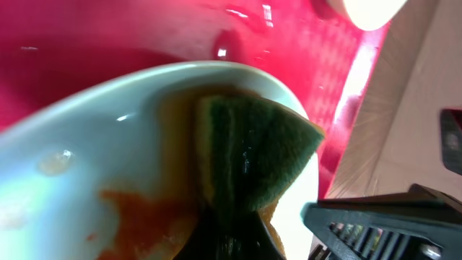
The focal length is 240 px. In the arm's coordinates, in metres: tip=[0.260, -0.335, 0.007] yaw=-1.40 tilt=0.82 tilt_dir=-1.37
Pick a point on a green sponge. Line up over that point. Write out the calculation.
Green sponge: at (257, 141)
Going straight down, the gripper lands at: (195, 189)
Offset right in the picture ≈ 0.014 m
Offset up in the picture ≈ 0.028 m
Picture right, in the arm's axes = (cos(yaw), sin(yaw)) = (cos(-1.40), sin(-1.40)) = (0.170, -0.985)
Picture up, in the arm's axes = (-sin(yaw), cos(yaw)) = (0.985, 0.170)
Move = offset right * picture right + offset up * picture up = 0.014 * (0.170, -0.985) + 0.028 * (0.985, 0.170) = (0.030, -0.009) m
New position = tip + move = (0.260, -0.335) + (0.030, -0.009) = (0.290, -0.344) m
Length of the move = sqrt(0.030^2 + (-0.009)^2) = 0.031 m
Lined up to begin with (within 0.02 m)? 0.031 >= 0.02, so no
